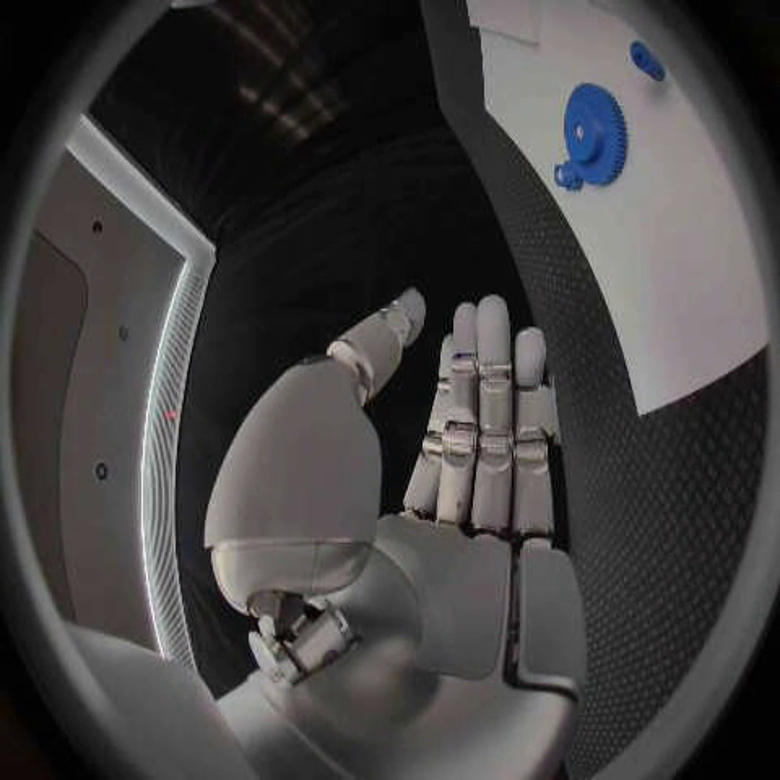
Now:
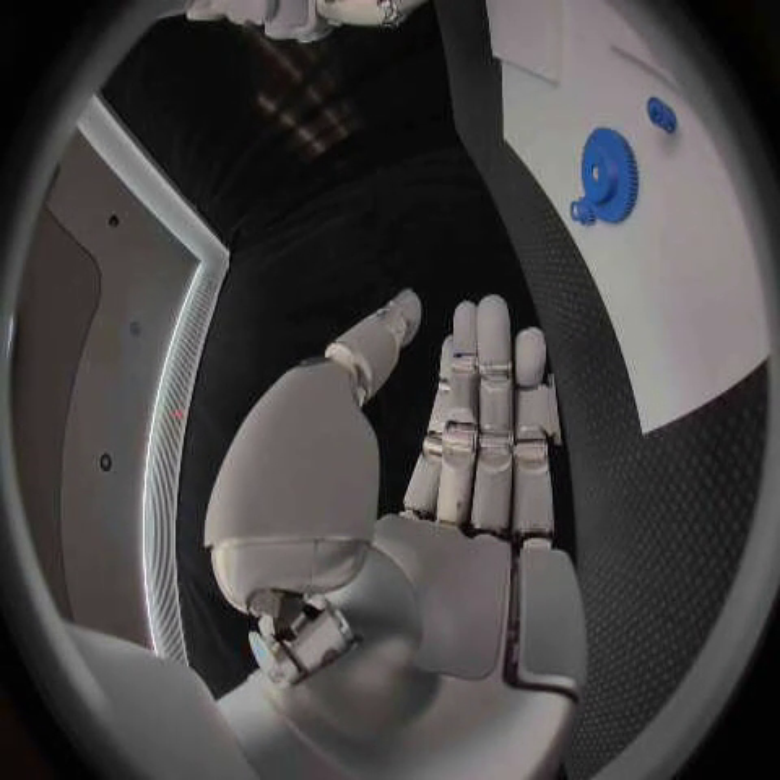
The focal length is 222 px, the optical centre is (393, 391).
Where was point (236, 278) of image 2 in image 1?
[223, 273]
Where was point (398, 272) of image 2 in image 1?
[387, 258]
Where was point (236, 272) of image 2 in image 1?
[222, 267]
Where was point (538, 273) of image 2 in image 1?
[525, 249]
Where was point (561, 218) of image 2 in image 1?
[547, 187]
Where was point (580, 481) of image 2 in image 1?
[574, 467]
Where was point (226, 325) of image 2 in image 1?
[215, 322]
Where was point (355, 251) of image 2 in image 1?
[341, 237]
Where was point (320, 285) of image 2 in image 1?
[307, 274]
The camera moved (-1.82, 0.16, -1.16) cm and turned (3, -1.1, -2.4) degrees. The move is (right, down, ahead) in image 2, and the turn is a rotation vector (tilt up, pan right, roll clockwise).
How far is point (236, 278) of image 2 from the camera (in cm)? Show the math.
Same point in image 1: (223, 273)
Lens distortion: too large to triangulate
Depth ~ 126.2 cm
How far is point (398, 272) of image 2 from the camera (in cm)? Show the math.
Same point in image 1: (387, 258)
Lens distortion: too large to triangulate
Depth ~ 81.9 cm
